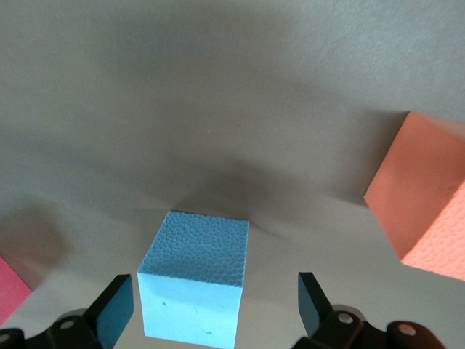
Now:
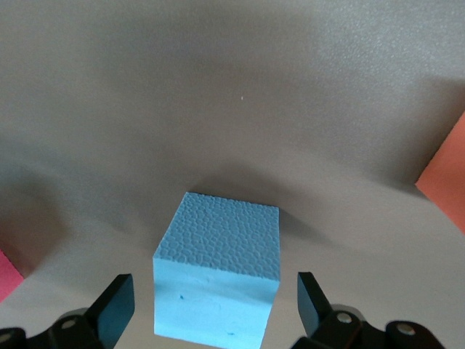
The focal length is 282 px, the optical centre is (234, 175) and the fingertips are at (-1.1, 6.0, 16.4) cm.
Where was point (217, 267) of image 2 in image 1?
[191, 278]
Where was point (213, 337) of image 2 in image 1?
[194, 336]
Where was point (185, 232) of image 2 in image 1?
[165, 248]
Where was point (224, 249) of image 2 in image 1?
[198, 262]
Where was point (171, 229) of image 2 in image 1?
[153, 246]
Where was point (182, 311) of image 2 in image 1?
[165, 315]
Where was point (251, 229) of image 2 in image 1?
[222, 242]
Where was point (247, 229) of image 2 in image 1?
[219, 243]
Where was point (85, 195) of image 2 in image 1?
[82, 216]
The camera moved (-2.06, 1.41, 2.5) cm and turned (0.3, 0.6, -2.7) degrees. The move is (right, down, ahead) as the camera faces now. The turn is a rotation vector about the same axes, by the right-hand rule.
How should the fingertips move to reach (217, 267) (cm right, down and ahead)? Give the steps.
Match in image 1: (191, 278)
Lens distortion: small
With the camera's turn undone = (191, 278) rotated by (-0.3, -0.6, 2.7) degrees = (183, 278)
Parallax in x = 183 - 217 = -34 px
Pixels from centre = 183 - 234 = -51 px
Depth = (focal length * move right - pixels from centre * move ahead) / parallax = (282 * (-2.06) - (-51) * 2.5) / (-34) = (-580.92 - (-127.5)) / (-34) = -453.42 / (-34) = 13.3 cm
Right of the camera = (x - centre x) * depth / focal length = (217 - 234) * 13.3 / 282 = -0.8 cm
Down from the camera = (y - centre y) * depth / focal length = (267 - 175) * 13.3 / 282 = 4.3 cm
Offset = (right, down, depth) - fingertips = (-0.8, 4.3, 13.3) - (-1.1, 6.0, 16.4) = (0.3, -1.7, -3.1) cm
Between the fingers? no
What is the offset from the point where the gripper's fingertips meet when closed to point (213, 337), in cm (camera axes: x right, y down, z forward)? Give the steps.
Match in image 1: (194, 336)
Lens distortion: small
With the camera's turn undone = (194, 336) rotated by (-0.3, -0.6, 2.7) degrees = (183, 336)
Parallax in x = 183 - 213 = -30 px
Pixels from centre = 183 - 234 = -51 px
Depth = (focal length * move right - pixels from centre * move ahead) / parallax = (282 * (-2.06) - (-51) * 2.5) / (-30) = (-580.92 - (-127.5)) / (-30) = -453.42 / (-30) = 15.1 cm
Right of the camera = (x - centre x) * depth / focal length = (213 - 234) * 15.1 / 282 = -1.1 cm
Down from the camera = (y - centre y) * depth / focal length = (337 - 175) * 15.1 / 282 = 8.7 cm
Offset = (right, down, depth) - fingertips = (-1.1, 8.7, 15.1) - (-1.1, 6.0, 16.4) = (0.0, 2.7, -1.3) cm
Between the fingers? no
